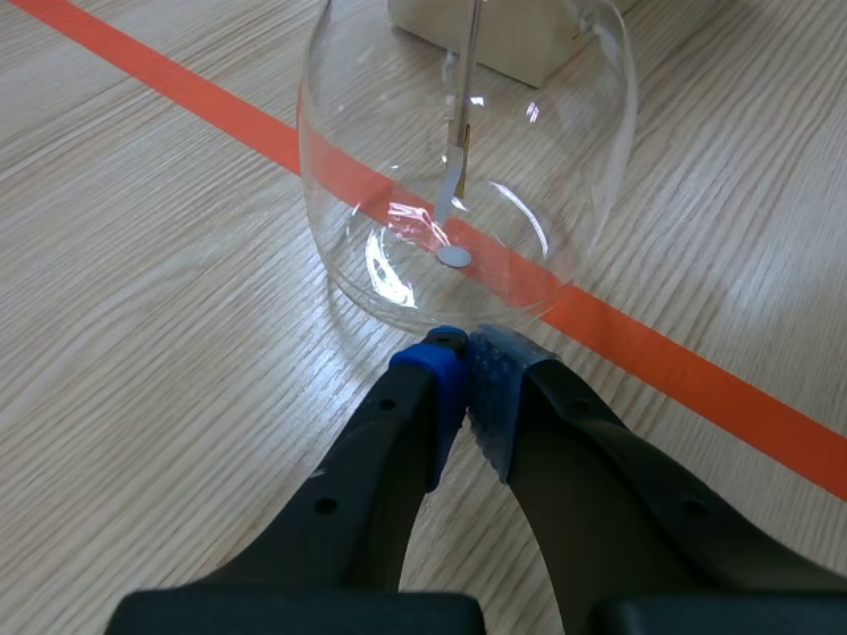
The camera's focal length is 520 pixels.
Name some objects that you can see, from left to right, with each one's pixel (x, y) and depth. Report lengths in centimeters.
clear plastic bowl: [376, 107]; 23.6 cm
beige block: [527, 41]; 23.6 cm

